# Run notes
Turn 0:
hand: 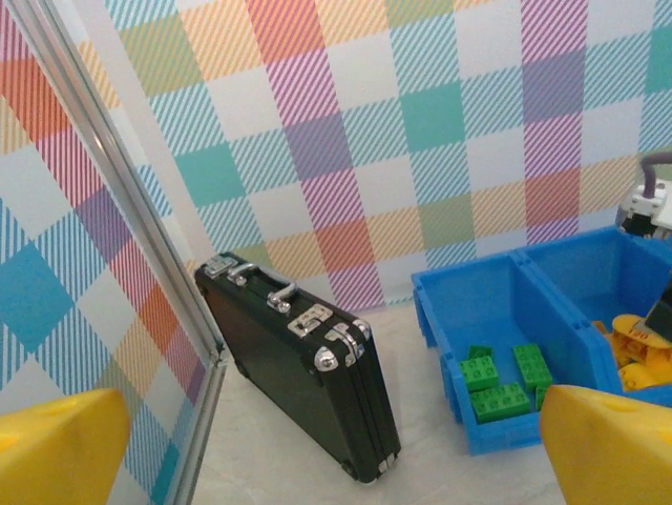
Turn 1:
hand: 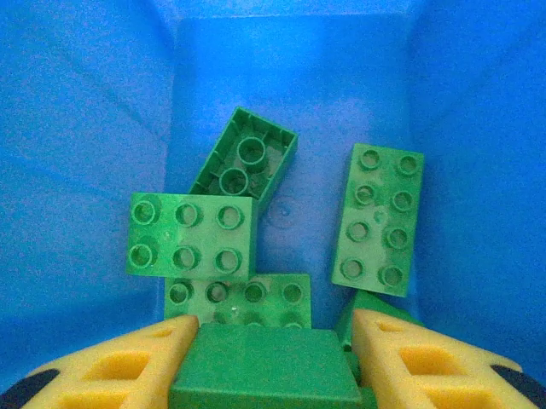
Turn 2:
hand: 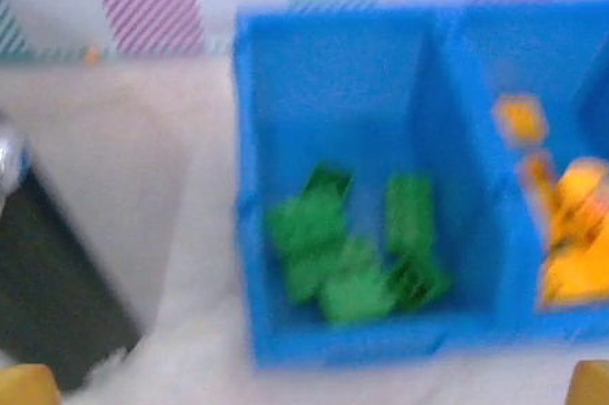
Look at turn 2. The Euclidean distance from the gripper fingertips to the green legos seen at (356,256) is 28.7 centimetres.
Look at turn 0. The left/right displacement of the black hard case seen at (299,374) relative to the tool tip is 3.1 centimetres to the left.
